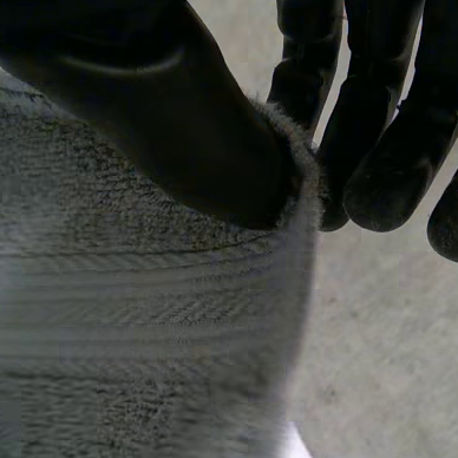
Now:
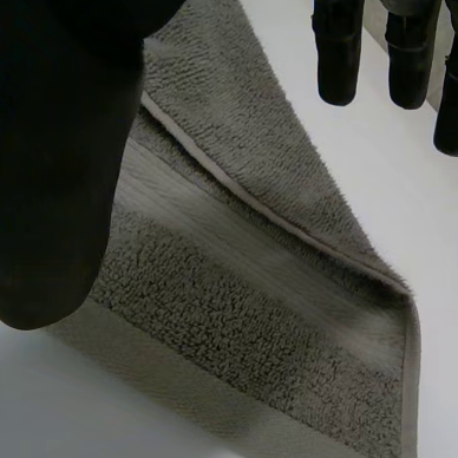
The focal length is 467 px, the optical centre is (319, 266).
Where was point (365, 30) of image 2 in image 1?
hidden
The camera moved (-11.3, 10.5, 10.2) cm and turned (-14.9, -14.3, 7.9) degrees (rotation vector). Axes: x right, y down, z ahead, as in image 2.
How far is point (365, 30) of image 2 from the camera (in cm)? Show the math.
Same point in image 1: hidden, so can't triangulate
Depth ≈ 67.7 cm
